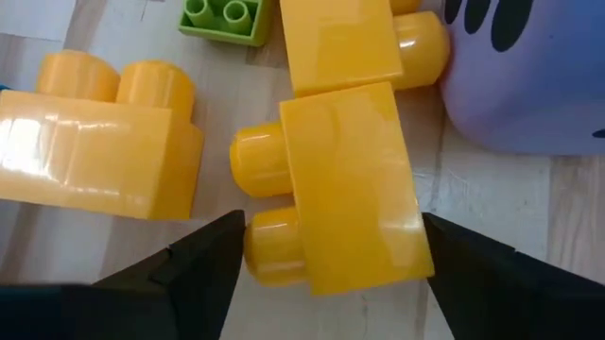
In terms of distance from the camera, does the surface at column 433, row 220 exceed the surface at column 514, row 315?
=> Yes.
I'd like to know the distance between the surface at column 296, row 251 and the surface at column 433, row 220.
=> 4.4 cm.
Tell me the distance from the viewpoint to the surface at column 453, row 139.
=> 12.1 cm.
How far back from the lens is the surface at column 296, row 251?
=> 9.2 cm.
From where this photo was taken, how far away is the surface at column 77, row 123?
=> 9.5 cm.
